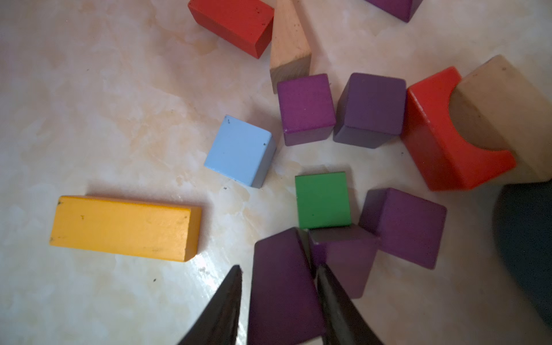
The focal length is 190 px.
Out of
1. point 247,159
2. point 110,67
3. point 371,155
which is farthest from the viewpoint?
point 110,67

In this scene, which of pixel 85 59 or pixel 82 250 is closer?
pixel 82 250

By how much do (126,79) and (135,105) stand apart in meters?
0.023

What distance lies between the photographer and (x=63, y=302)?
129 mm

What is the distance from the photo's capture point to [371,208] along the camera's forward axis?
11.1cm

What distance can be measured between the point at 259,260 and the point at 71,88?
0.627 ft

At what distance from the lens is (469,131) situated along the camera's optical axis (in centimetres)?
11.1

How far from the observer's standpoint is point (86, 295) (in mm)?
129

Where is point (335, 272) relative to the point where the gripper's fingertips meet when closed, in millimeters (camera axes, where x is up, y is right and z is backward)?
(4, 27, 4)

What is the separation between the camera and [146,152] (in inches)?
5.53

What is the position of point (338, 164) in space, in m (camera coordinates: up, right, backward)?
(0.001, 0.041, -0.130)

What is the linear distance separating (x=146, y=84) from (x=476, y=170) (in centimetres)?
21.6

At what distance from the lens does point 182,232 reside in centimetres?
11.6

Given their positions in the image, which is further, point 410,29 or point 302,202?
point 410,29

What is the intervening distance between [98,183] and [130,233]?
0.052m

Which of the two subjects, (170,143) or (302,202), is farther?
(170,143)

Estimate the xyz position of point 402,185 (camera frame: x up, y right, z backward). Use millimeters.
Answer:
(-12, 81, -125)

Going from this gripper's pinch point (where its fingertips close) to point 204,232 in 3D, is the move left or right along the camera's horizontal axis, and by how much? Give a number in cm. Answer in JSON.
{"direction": "left", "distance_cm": 4.9}

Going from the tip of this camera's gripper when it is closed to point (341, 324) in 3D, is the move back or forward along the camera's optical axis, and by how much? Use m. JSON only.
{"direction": "back", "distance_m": 0.028}

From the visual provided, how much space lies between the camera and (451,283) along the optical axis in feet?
0.378

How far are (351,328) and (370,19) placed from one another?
17.6cm

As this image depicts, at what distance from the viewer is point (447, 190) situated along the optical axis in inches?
4.32

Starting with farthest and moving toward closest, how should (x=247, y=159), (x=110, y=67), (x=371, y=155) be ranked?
(x=110, y=67), (x=371, y=155), (x=247, y=159)

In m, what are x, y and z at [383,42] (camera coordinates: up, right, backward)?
(0.083, 0.077, -0.140)

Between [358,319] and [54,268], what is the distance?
0.634 ft

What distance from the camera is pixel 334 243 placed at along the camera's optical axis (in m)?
0.087

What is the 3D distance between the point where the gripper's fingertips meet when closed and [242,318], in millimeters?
50
